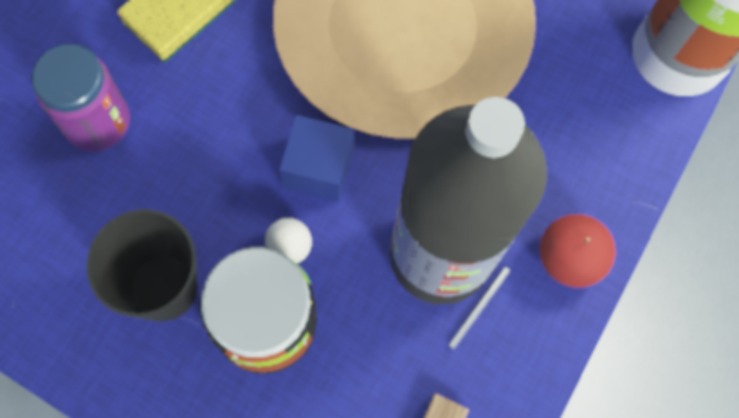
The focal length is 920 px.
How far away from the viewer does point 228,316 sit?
693mm

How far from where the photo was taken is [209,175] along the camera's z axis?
827 mm

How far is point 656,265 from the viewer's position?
1.606 m

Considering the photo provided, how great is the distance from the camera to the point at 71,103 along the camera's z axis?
730mm

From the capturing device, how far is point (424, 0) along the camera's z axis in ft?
2.885

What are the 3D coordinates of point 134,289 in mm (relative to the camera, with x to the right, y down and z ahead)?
(-205, 70, 791)

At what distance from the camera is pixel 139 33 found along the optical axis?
2.757ft

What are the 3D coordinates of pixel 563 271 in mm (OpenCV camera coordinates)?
(157, 50, 768)

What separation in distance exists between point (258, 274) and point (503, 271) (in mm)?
224

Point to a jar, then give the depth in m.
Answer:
(80, 98), 0.731 m

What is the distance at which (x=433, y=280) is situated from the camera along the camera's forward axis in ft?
2.352

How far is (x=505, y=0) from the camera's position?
871 millimetres
